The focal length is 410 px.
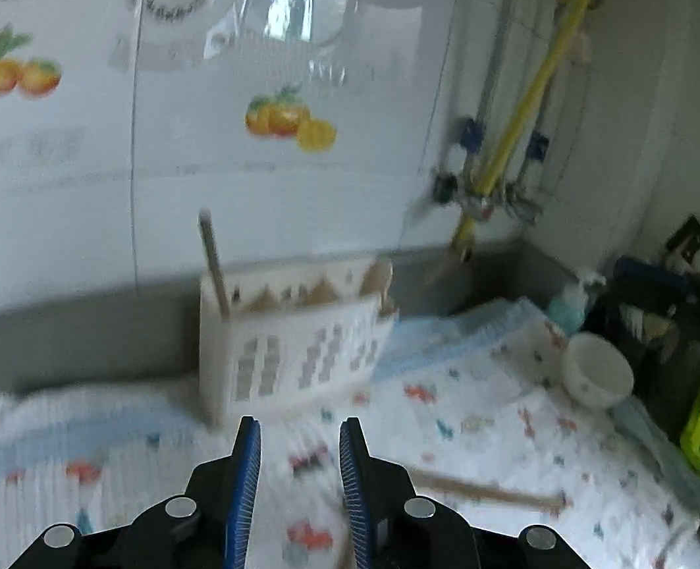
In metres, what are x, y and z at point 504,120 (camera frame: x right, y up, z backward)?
(0.228, 0.241, -0.529)

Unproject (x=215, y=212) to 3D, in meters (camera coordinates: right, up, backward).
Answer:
(-0.124, 0.070, -0.363)

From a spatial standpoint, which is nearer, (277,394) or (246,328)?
(246,328)

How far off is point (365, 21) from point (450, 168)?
0.764 ft

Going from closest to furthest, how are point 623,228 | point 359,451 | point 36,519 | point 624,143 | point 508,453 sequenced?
point 359,451 < point 36,519 < point 508,453 < point 624,143 < point 623,228

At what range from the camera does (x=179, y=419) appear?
35.4 cm

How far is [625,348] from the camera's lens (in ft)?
1.788

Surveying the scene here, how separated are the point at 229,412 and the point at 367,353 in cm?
15.1

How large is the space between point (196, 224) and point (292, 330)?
0.457 ft

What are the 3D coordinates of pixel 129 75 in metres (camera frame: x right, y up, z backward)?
(-0.163, 0.169, -0.253)

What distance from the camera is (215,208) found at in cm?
36.0

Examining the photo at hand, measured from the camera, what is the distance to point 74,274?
0.303 m

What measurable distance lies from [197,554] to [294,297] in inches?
13.16

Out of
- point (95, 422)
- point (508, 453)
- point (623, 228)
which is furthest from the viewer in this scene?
point (623, 228)

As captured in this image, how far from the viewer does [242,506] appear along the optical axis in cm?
7.4

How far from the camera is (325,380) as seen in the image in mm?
388

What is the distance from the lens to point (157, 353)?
370 mm

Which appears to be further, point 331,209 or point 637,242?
point 637,242

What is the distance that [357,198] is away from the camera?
456mm

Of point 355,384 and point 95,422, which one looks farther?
point 355,384

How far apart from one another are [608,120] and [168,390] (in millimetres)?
742

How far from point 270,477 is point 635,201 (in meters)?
0.667

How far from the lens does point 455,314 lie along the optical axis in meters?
0.664
